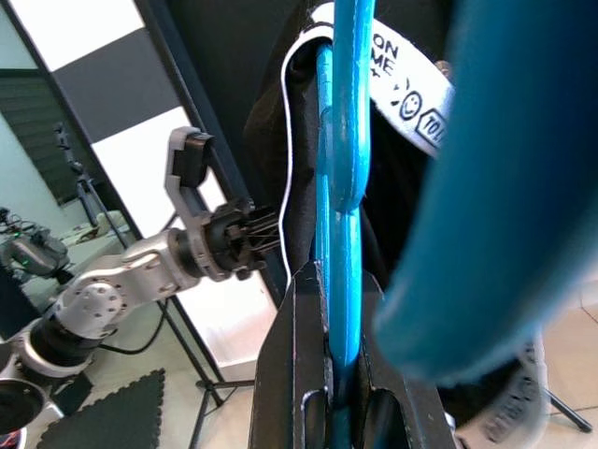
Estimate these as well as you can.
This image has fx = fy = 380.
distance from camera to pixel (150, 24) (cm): 92
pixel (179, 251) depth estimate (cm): 33
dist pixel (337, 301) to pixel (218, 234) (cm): 27
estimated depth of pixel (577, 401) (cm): 91
